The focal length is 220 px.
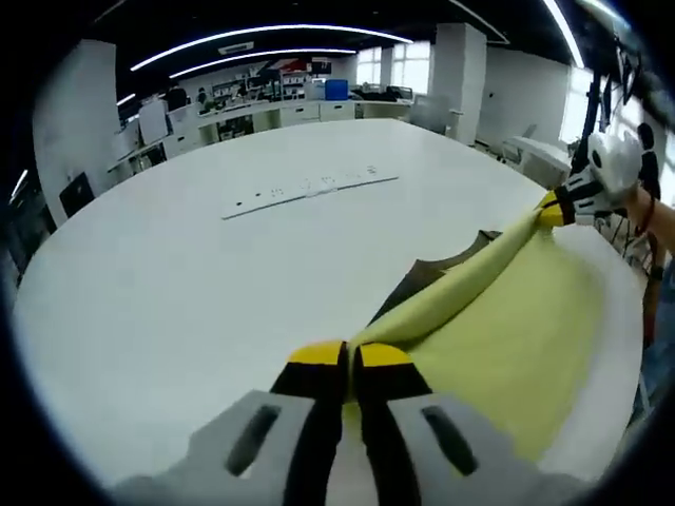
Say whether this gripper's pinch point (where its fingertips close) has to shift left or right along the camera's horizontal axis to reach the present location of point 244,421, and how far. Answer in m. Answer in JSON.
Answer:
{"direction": "left", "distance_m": 0.029}

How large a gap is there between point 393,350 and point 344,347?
0.026 meters

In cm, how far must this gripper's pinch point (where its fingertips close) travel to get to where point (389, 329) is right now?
2.8

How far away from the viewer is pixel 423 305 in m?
0.136

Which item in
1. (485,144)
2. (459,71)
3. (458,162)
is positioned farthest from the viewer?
(485,144)

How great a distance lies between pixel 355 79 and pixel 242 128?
161.07 inches

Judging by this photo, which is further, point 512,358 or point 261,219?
point 261,219

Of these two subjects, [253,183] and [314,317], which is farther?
[253,183]

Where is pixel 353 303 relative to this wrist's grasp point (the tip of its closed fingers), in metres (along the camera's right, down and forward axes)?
(0.008, -0.005, 0.056)

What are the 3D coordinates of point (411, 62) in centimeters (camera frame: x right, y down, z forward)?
(162.7, -469.3, 402.0)

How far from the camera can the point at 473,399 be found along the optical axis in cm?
10.3

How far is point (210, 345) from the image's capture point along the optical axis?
0.141 m

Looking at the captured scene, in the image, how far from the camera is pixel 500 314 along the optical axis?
0.153 meters

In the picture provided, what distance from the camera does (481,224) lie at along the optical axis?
272 mm

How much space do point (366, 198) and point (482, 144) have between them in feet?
17.137

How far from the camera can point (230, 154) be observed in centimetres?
51.5

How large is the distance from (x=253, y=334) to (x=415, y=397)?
135mm

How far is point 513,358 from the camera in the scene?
120 millimetres

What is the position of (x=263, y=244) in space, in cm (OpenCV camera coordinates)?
(-9.4, -0.4, 23.5)

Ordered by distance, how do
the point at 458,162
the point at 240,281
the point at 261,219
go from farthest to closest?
the point at 458,162, the point at 261,219, the point at 240,281

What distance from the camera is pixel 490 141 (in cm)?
381.5

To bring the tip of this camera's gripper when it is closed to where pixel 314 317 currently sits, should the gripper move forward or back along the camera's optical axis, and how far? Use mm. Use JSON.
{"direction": "forward", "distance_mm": 44}

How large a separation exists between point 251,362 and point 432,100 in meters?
3.056

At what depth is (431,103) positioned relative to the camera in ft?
7.257

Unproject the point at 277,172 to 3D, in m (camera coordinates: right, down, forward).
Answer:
(-0.130, -0.140, 0.385)

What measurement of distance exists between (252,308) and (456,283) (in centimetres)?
16.4

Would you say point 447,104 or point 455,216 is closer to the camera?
point 455,216
